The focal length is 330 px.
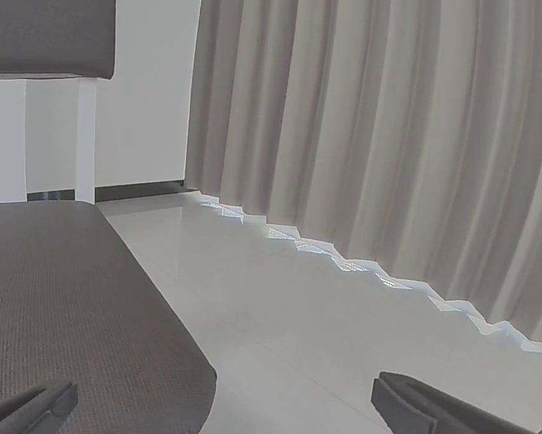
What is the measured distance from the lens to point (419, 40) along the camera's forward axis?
1.165m

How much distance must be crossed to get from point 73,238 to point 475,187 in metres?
1.251

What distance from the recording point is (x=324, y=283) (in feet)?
4.102

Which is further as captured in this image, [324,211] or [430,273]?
[324,211]

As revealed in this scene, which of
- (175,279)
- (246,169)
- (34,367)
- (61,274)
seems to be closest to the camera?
(34,367)

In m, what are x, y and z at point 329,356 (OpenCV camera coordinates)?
(0.166, 0.373, 0.845)

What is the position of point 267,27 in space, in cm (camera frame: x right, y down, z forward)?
(0.7, -96.7, 153.8)

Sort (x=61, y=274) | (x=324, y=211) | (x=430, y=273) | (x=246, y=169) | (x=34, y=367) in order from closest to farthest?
1. (x=34, y=367)
2. (x=61, y=274)
3. (x=430, y=273)
4. (x=324, y=211)
5. (x=246, y=169)

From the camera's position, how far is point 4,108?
2.278 feet

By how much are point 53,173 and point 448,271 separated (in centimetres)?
187.6

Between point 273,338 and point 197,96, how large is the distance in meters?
1.613

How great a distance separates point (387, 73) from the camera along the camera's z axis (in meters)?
1.219

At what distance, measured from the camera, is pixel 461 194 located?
3.819ft

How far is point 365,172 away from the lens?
1.326 m

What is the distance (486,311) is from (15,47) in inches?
57.79

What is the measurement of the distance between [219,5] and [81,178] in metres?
1.855

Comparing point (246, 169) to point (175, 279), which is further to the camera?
point (246, 169)

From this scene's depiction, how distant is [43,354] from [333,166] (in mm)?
1430

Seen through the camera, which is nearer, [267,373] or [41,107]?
[267,373]

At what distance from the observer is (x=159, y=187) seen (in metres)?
1.997

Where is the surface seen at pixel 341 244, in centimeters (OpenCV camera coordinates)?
(31.8, 12.2, 147.9)

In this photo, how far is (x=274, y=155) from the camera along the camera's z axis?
167.7cm

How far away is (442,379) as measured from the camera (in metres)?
0.801
